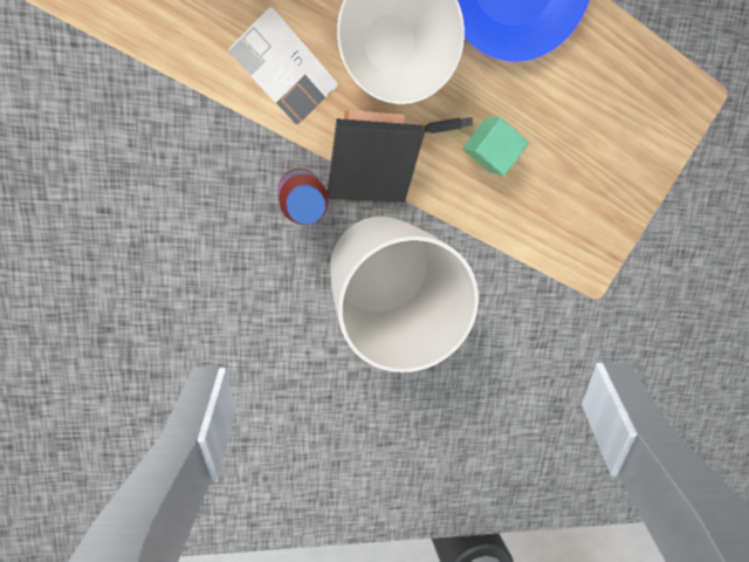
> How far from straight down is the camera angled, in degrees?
20 degrees
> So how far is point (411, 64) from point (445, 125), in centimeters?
6cm
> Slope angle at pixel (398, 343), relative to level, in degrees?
87 degrees
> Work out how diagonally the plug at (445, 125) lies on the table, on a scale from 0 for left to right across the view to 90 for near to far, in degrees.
9 degrees
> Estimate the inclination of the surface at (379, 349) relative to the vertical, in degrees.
2 degrees
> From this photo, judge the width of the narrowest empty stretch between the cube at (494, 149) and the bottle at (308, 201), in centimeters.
14cm
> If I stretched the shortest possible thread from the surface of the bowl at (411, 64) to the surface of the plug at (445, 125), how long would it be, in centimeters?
4cm
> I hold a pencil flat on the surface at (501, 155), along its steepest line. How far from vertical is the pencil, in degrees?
90 degrees
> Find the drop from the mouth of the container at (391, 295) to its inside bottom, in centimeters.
12cm
